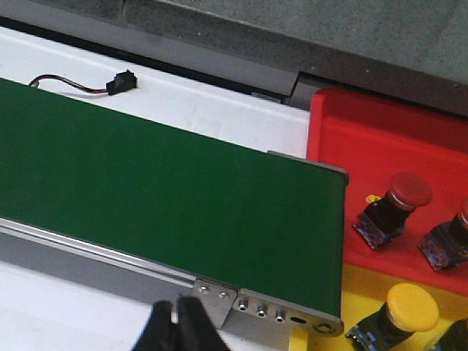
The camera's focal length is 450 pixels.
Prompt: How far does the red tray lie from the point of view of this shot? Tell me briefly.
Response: Around 561 mm.

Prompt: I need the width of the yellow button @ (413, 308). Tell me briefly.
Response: 36 mm or so.

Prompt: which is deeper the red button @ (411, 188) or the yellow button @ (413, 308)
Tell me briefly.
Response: That's the red button.

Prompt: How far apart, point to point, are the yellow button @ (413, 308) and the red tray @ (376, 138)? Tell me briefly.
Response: I'd say 286 mm.

